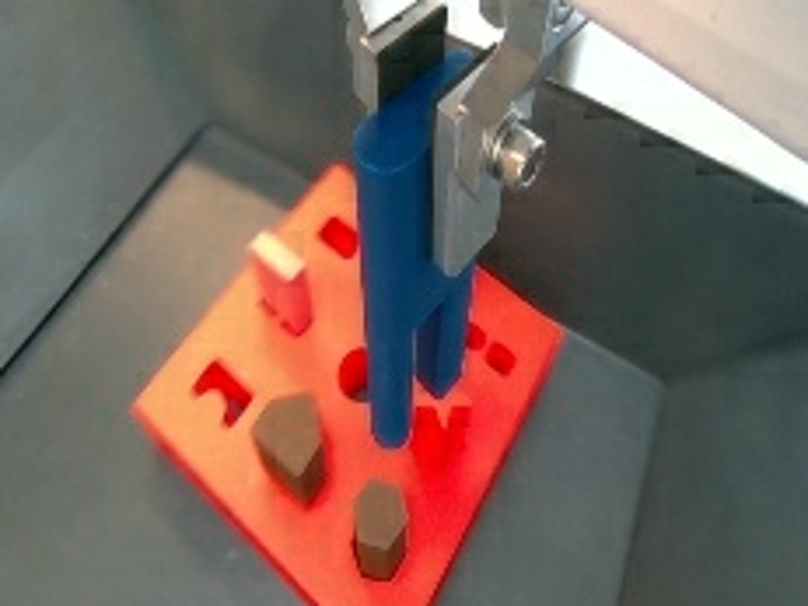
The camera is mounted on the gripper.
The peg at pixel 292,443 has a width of 4.0 cm.
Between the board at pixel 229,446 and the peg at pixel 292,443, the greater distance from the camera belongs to the board.
